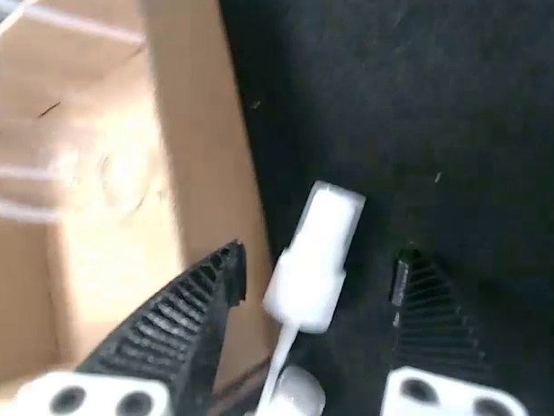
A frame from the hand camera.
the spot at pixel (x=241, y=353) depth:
13.6 centimeters.
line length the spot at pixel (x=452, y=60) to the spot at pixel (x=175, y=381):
11.5 centimeters.
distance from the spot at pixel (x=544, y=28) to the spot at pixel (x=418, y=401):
10.2 centimeters.
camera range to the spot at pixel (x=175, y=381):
8.7 centimeters.
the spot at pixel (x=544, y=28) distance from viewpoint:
11.1 centimeters.
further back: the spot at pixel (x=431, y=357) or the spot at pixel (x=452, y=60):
The spot at pixel (x=452, y=60).
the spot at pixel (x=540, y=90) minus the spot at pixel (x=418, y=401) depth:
3.8 centimeters.
